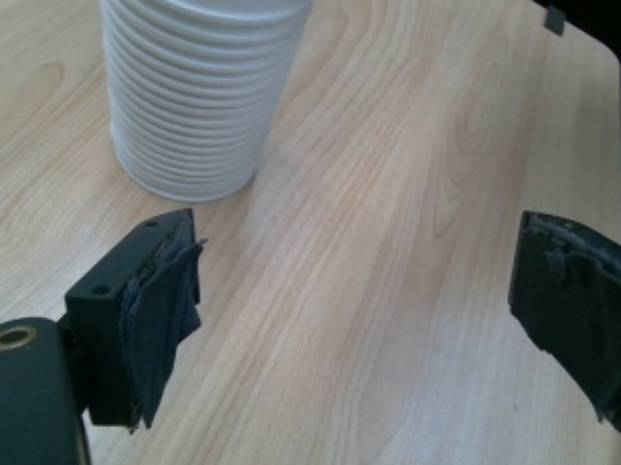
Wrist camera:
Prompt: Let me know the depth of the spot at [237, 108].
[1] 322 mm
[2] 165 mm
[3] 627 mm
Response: [2] 165 mm

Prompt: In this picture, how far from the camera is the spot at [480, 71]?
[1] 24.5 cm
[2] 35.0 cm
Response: [2] 35.0 cm

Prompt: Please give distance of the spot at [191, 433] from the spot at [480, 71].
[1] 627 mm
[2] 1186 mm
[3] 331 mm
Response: [3] 331 mm

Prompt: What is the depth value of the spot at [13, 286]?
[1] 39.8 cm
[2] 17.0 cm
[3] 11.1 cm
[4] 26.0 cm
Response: [2] 17.0 cm

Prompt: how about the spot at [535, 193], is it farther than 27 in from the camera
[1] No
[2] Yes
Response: [1] No

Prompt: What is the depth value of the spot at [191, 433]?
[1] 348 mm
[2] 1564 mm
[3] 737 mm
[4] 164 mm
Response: [4] 164 mm

